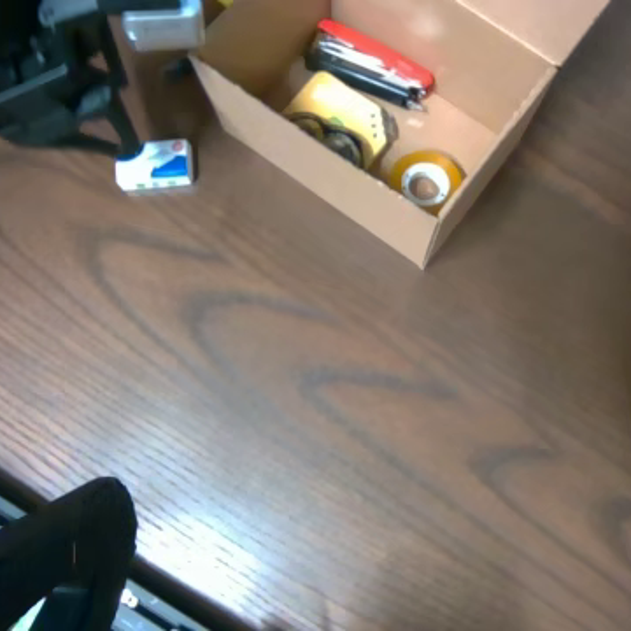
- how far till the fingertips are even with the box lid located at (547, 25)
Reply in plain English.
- 0.34 metres.
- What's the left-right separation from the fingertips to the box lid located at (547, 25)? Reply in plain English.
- Close to 0.10 metres right.
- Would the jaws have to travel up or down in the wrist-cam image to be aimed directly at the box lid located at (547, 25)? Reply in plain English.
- It has to go up to point at the box lid located at (547, 25).
